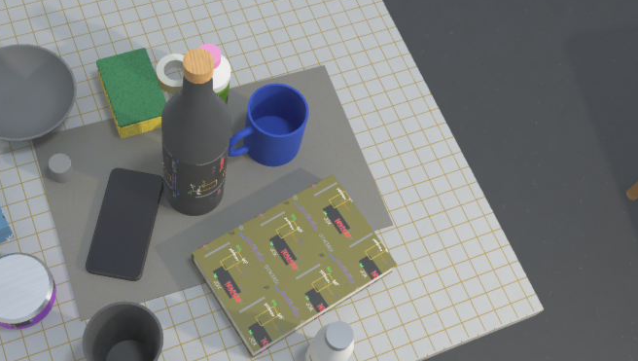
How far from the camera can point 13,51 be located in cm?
108.4

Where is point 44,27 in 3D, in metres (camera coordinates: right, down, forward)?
(-0.377, -0.210, 1.149)

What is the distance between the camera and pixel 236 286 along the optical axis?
1.004 m

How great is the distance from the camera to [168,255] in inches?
40.83

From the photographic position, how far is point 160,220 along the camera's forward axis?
1.055 metres

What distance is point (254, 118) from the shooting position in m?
1.119

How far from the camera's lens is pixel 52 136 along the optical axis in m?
1.080

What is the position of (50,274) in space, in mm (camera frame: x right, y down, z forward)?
(-313, 110, 975)

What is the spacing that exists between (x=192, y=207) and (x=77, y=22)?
0.331 m

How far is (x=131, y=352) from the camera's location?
0.980 meters

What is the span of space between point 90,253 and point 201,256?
0.135 m

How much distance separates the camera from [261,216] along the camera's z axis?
1046 millimetres

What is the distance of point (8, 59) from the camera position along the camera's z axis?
1089 mm

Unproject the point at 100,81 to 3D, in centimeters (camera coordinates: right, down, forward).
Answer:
(-29.1, -13.2, 111.7)

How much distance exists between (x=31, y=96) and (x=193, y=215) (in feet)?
0.880
